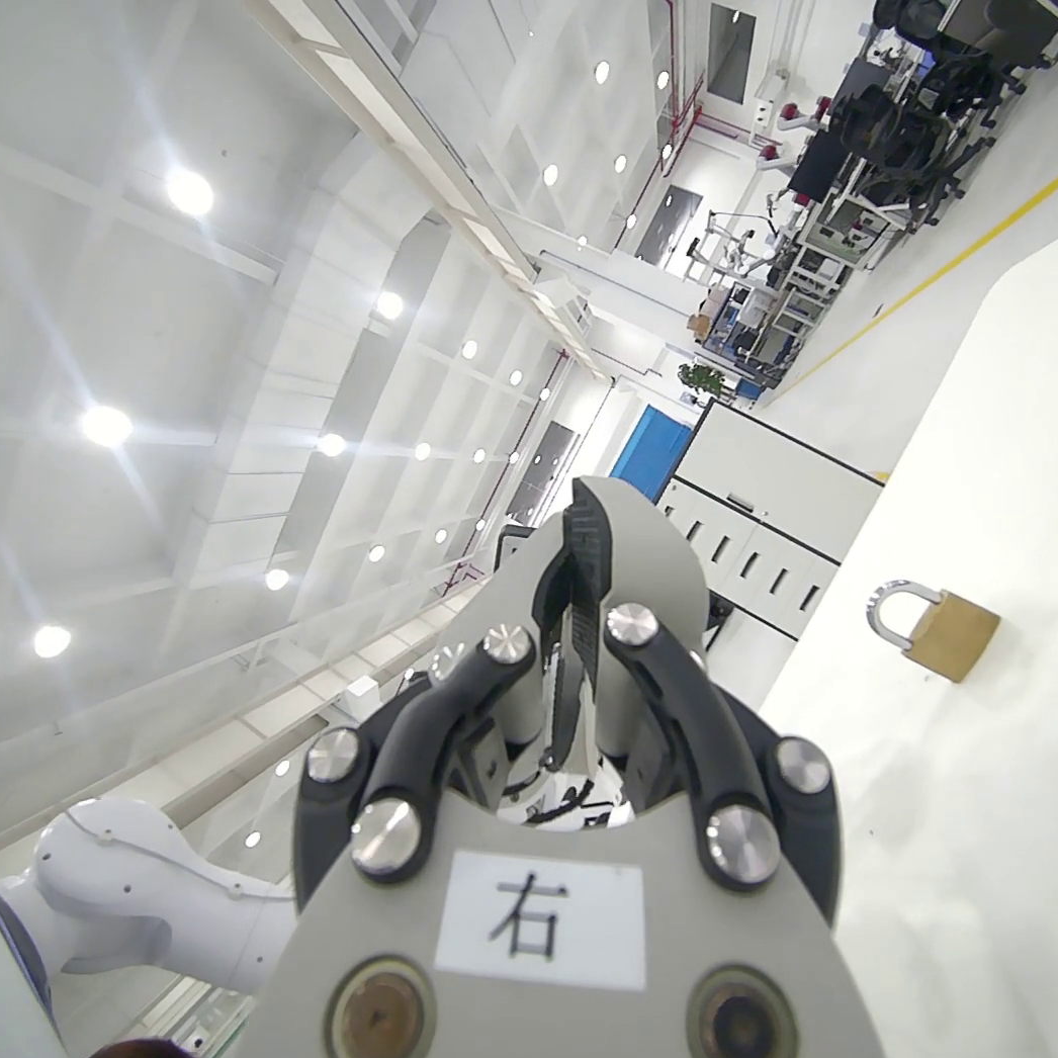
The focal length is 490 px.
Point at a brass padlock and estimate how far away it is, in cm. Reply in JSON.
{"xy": [951, 635], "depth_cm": 25.5}
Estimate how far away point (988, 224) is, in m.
2.44
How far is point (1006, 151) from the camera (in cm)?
258.9
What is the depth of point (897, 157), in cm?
349.1
